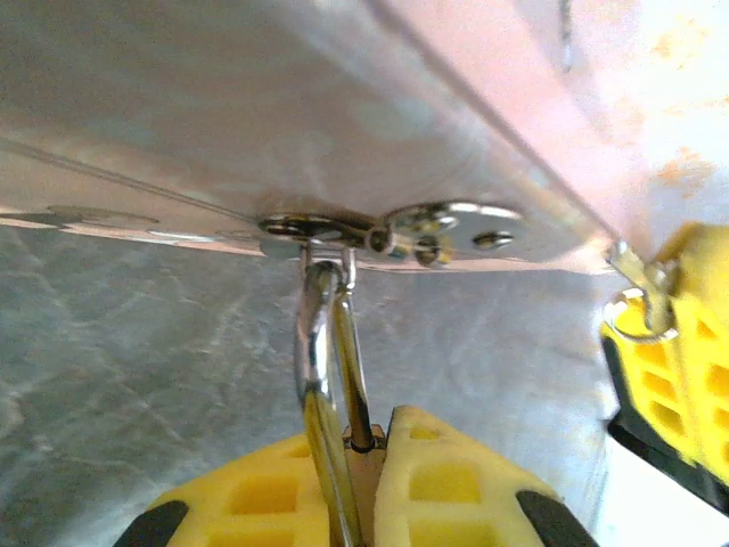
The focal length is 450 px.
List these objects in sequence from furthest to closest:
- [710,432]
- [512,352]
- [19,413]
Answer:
[512,352]
[710,432]
[19,413]

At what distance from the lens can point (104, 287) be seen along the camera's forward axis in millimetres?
91

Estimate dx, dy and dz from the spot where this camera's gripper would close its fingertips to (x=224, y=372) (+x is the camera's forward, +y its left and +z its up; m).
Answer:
(0.021, 0.035, 0.010)

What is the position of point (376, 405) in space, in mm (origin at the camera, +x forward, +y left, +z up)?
(168, -7, -49)

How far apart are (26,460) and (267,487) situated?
1.81 inches

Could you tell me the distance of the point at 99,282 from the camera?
0.296 feet

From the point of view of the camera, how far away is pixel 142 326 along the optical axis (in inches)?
3.83

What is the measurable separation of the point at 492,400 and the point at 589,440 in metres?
0.323

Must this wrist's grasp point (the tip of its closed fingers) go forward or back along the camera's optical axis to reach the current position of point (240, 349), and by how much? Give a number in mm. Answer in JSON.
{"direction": "forward", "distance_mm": 25}

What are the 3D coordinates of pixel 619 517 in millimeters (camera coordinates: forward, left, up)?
(614, -360, -337)

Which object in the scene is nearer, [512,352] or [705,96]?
[512,352]

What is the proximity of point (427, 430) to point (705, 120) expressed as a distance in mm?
587

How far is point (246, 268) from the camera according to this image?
4.73 inches

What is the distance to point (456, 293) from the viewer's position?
0.225 meters

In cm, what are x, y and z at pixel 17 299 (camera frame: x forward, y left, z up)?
(7.9, 6.1, -0.4)

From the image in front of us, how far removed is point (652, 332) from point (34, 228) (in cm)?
12.9

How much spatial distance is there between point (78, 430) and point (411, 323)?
12.9cm

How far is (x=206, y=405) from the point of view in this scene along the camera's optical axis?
110 millimetres

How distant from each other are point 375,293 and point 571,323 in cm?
34.0

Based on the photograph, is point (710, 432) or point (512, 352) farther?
point (512, 352)

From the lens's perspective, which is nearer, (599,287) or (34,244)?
(34,244)

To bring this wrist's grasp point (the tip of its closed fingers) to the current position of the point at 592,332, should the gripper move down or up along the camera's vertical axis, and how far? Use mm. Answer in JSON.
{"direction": "down", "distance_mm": 34}

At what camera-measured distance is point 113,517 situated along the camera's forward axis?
91mm

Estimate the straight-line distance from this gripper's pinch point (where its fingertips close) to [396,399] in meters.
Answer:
0.088

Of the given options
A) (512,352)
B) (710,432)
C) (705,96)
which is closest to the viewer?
(710,432)

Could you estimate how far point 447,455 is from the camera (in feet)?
0.239

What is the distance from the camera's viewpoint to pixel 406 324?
0.611 feet
